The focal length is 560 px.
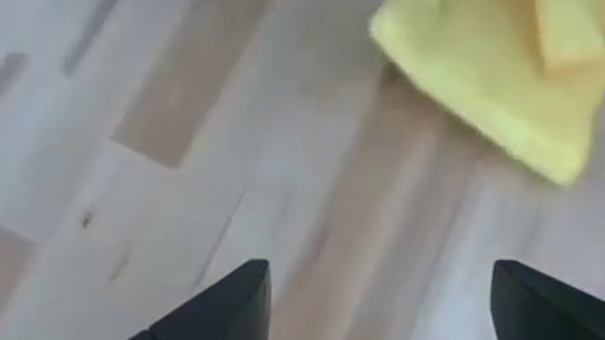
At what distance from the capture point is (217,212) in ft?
1.106

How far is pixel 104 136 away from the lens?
35.1cm

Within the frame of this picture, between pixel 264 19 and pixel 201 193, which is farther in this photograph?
pixel 264 19

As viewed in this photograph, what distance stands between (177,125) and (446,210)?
173mm

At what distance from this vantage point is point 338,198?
33.9cm

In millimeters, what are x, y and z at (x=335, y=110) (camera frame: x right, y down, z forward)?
(21, -37, 355)

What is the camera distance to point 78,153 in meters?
0.348

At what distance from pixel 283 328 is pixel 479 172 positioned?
15.1cm

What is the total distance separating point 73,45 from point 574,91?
31.4cm

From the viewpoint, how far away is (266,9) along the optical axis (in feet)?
1.231

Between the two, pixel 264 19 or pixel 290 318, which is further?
pixel 264 19

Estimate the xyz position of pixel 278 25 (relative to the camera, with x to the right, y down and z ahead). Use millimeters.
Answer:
(-15, -94, 372)

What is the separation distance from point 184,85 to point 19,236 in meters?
0.132

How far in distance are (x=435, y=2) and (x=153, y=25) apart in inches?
7.10

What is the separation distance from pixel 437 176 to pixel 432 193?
1.2 cm

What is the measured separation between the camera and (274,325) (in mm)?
319

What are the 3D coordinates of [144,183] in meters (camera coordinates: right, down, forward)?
(-0.094, 0.008, 0.343)

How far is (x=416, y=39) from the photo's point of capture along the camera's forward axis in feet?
1.034

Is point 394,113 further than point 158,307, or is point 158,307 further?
point 394,113

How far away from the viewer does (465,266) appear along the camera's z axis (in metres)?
0.327

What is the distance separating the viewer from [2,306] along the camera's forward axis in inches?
12.72
